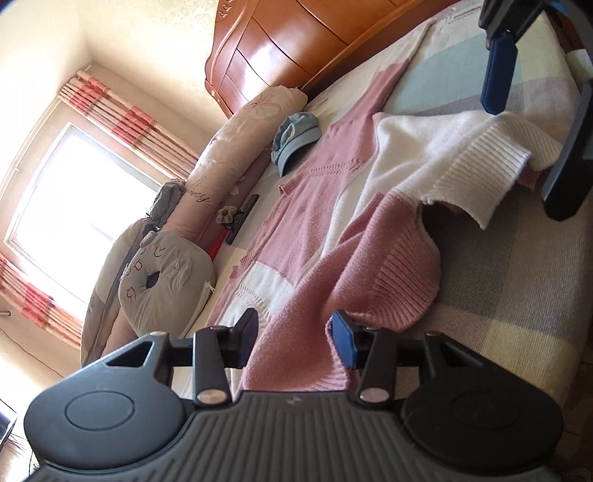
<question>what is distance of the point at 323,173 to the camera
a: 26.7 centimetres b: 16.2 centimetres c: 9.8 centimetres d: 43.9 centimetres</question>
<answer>d</answer>
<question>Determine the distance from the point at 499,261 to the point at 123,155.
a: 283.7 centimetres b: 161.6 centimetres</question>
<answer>a</answer>
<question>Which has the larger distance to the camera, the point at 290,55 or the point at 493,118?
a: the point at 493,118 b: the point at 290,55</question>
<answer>b</answer>
